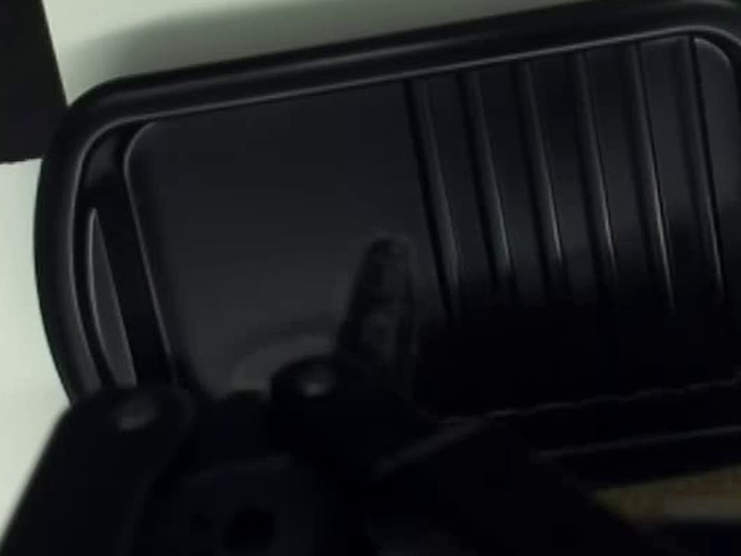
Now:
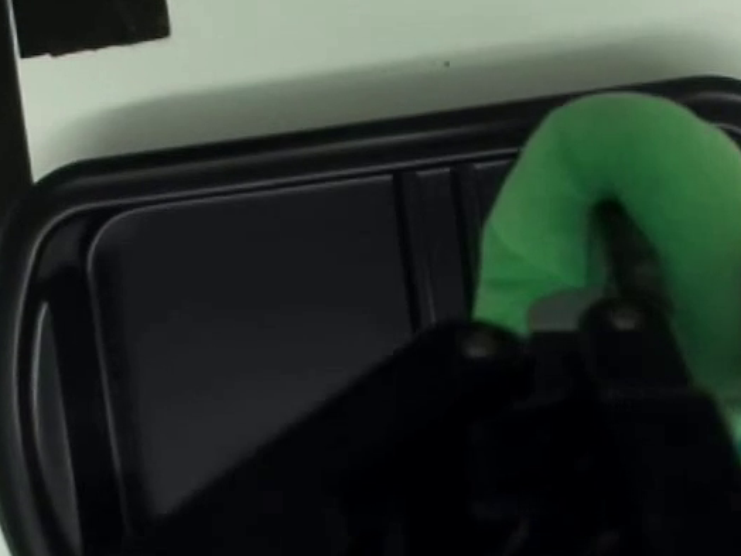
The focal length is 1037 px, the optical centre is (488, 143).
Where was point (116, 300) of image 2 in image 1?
[153, 202]
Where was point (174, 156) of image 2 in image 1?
[203, 73]
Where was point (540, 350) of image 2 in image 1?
on the gripper
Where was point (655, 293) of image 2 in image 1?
on the gripper
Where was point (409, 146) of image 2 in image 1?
[420, 56]
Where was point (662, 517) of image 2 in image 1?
on the gripper
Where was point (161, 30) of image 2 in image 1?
out of view
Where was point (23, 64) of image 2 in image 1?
out of view
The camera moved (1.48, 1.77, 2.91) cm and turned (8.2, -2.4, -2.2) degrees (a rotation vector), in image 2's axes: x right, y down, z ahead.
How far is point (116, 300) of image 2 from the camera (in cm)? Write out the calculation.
Match in image 1: (153, 202)
Lens distortion: small
Without the rotation = (153, 202) rotated by (-8.2, 2.4, 2.2) degrees = (190, 339)
Parallax in x = 190 - 116 = 74 px
Pixels from centre = 190 - 488 = -298 px
Depth = (focal length · move right - pixels from centre · move ahead) / parallax = (1037 · 1.48 - (-298) · 2.91) / 74 = (1534.76 - (-867.18)) / 74 = 2401.94 / 74 = 32.5 cm
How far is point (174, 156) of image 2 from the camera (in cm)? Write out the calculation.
Match in image 1: (203, 73)
Lens distortion: small
Without the rotation = (203, 73) rotated by (-8.2, 2.4, 2.2) degrees = (249, 212)
Parallax in x = 249 - 174 = 75 px
Pixels from centre = 249 - 488 = -239 px
Depth = (focal length · move right - pixels from centre · move ahead) / parallax = (1037 · 1.48 - (-239) · 2.91) / 75 = (1534.76 - (-695.49)) / 75 = 2230.25 / 75 = 29.7 cm
